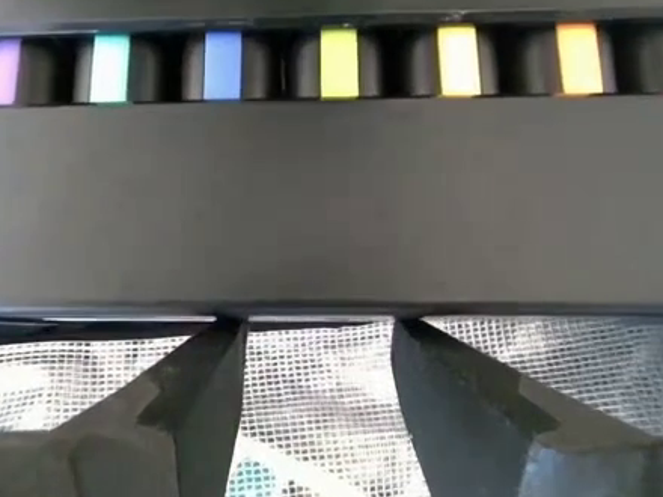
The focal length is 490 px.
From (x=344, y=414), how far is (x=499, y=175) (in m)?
0.128

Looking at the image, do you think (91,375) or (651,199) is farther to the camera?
(91,375)

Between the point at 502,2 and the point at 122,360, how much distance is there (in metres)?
0.165

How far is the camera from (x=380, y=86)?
9.1 centimetres

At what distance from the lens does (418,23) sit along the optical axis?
91 millimetres

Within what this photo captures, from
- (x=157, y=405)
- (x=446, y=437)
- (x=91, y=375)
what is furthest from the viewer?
(x=91, y=375)

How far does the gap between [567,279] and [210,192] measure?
0.208 ft

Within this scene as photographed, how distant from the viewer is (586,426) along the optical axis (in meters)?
0.063

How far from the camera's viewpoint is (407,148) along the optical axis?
88 mm

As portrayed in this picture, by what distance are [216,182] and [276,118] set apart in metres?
0.016

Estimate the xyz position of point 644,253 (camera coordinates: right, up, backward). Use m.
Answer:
(0.053, -0.001, -0.089)

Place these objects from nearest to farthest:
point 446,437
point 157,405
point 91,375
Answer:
1. point 157,405
2. point 446,437
3. point 91,375

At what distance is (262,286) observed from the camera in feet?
0.276

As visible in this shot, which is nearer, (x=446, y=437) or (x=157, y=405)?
(x=157, y=405)

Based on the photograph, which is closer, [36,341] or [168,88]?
[168,88]

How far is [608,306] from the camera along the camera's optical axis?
8.9cm

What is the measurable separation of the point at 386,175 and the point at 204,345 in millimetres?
43

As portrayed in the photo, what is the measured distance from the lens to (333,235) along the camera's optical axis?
0.283ft

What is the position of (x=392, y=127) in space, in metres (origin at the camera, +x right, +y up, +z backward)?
(0.010, 0.021, -0.088)

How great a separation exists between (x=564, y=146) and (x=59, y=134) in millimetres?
90

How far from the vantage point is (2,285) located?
0.081 m

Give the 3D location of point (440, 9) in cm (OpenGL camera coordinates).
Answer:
(1.9, 4.3, -9.0)

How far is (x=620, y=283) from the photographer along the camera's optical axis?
8.9 centimetres
